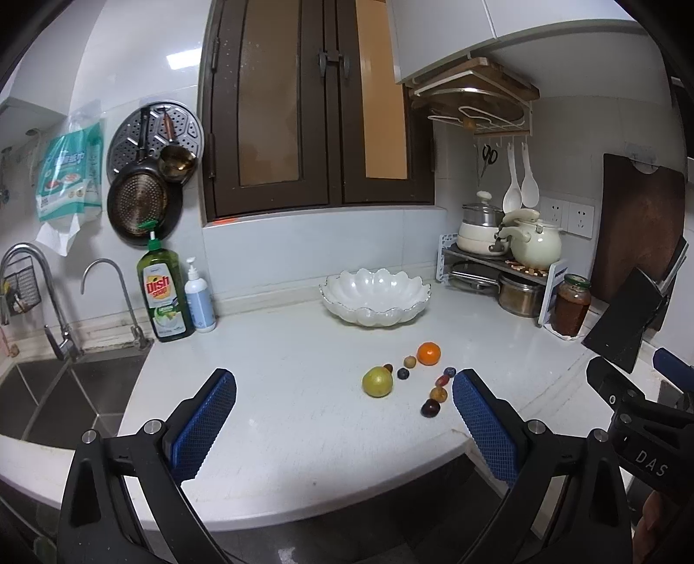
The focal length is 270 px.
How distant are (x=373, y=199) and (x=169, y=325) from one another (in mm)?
701

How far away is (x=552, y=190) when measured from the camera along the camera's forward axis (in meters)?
0.570

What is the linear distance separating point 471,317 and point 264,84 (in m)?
0.886

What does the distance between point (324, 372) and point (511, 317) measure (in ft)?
1.711

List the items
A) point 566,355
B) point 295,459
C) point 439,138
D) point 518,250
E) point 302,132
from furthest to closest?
1. point 439,138
2. point 302,132
3. point 518,250
4. point 566,355
5. point 295,459

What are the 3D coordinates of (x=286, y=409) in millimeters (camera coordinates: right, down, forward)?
(-91, 179, 383)

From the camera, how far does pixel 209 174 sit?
0.611 m

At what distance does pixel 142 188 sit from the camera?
0.471 m

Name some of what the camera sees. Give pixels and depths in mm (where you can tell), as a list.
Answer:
- dark wooden board [639,225]
- countertop [282,411]: 376 mm
- glass jar [571,308]
- steel pot [518,297]: 616 mm
- white bowl [375,300]: 750 mm

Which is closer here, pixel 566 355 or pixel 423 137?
pixel 566 355

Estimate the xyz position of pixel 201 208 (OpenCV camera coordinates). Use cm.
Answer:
(-37.6, -22.8, 60.8)

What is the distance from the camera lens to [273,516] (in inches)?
8.61

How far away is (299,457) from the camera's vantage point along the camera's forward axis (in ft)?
0.983

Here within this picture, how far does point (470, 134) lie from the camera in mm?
774

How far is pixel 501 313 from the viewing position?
0.648 m

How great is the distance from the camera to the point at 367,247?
79.9cm

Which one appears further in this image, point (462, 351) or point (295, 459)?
point (462, 351)

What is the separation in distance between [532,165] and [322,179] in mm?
670
